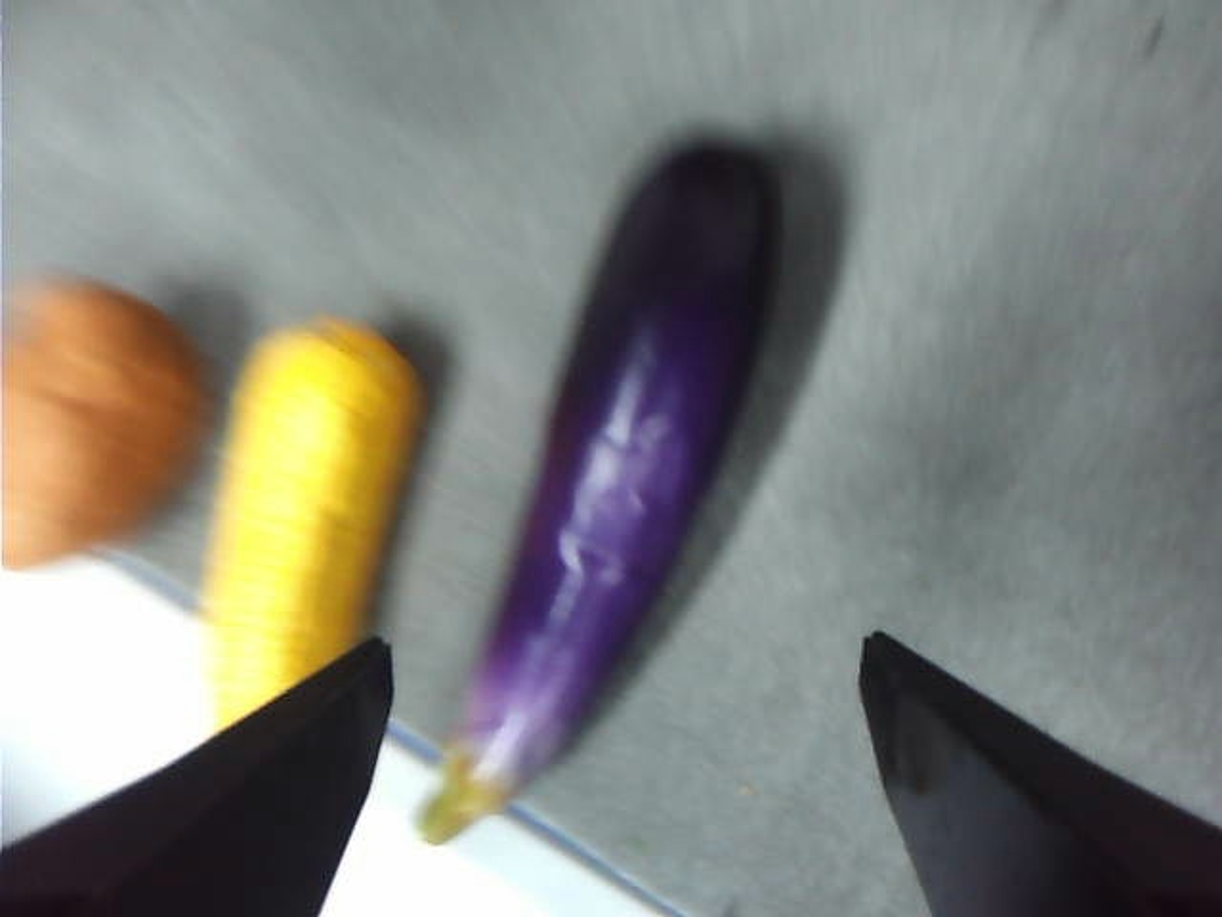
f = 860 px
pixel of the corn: (308, 505)
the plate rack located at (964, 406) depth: plate rack not visible
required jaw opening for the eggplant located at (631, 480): 4.1 cm
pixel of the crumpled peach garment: not in this picture
